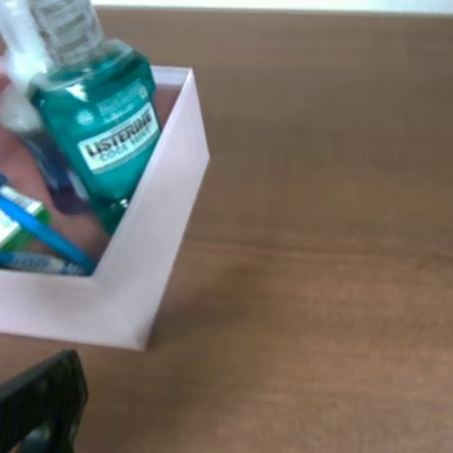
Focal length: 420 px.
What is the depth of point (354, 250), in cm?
33.0
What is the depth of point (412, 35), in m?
0.548
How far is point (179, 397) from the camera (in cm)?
26.0
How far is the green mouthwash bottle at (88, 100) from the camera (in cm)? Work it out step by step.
True size ≈ 7.4 cm
Edge pixels: (45, 125), (149, 66)
Size in the image = √((149 - 45)² + (125 - 66)²) = 120 px
Distance from the camera = focal length × true size / size in the image = 420 × 7.4 / 120 = 25.9 cm
